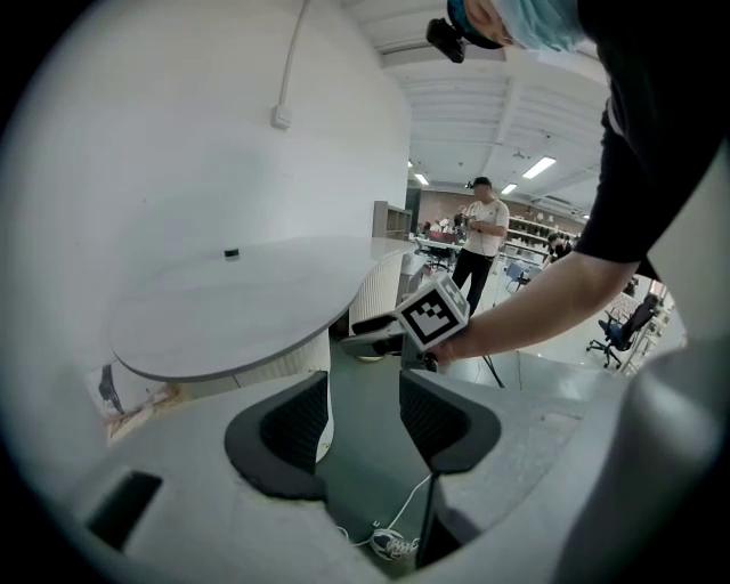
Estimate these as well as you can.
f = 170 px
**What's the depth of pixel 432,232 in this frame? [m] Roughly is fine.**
4.3 metres

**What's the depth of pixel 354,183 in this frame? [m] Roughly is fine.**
1.2 metres

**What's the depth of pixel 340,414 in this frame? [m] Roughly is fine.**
0.8 metres

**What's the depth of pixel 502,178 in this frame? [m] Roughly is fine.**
3.9 metres

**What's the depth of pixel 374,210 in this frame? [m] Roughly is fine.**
1.6 metres

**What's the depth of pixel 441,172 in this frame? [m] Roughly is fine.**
4.8 metres

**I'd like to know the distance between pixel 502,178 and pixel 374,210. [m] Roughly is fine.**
5.4 metres

